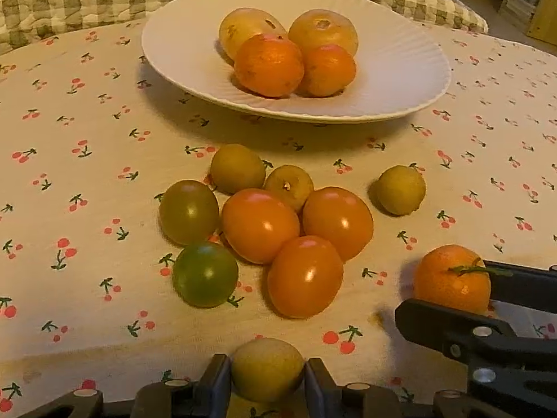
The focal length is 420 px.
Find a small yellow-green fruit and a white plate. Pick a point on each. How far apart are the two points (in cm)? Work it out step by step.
Small yellow-green fruit: at (267, 370), depth ≈ 14.2 cm
White plate: at (415, 69), depth ≈ 25.5 cm
Offset across the image ≈ 20.2 cm
Depth offset = 25.5 - 14.2 = 11.3 cm
Straight-line distance = sqrt(offset across the image^2 + depth offset^2) = sqrt(20.2^2 + 11.3^2) = 23.1 cm
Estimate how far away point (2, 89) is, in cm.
26.1
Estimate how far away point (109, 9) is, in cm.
30.8
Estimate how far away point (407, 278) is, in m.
0.200
